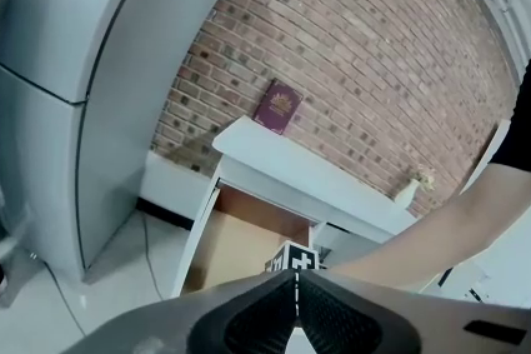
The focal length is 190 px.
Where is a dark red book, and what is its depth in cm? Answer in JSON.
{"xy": [279, 108], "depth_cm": 81.9}
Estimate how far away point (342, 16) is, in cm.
72.1
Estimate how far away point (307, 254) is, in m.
0.324
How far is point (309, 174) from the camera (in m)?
0.551
